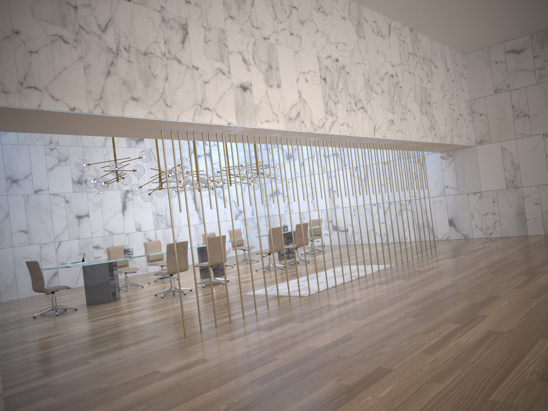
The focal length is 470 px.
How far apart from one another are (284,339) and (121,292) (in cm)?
630

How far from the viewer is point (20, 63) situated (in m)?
4.17

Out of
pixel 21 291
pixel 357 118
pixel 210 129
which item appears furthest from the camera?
pixel 21 291

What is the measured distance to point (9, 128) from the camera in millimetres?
4829

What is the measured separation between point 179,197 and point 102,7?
85.9 inches

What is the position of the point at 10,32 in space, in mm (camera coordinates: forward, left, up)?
(4139, 2298, 1510)

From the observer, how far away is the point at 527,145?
39.4 feet

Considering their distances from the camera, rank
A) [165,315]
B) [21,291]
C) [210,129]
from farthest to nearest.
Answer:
[21,291] > [165,315] > [210,129]

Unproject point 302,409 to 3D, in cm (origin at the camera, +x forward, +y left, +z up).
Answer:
(318, -19, -136)

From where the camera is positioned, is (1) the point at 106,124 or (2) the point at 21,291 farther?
(2) the point at 21,291

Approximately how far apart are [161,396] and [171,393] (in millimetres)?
80

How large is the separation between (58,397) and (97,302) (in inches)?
207

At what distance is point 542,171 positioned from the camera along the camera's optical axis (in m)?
11.8

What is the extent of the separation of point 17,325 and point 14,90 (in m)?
5.04

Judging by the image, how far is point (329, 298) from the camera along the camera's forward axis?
22.7 feet

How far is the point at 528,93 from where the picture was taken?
39.1 ft

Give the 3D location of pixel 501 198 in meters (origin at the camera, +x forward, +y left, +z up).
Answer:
(12.49, -5.99, 0.19)

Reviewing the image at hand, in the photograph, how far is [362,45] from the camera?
8.75 m

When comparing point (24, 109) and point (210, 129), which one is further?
point (210, 129)

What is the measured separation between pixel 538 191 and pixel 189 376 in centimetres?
1087

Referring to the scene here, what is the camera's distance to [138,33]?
5.12 meters

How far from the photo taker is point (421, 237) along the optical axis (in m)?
14.0

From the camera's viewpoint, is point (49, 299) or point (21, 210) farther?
point (21, 210)
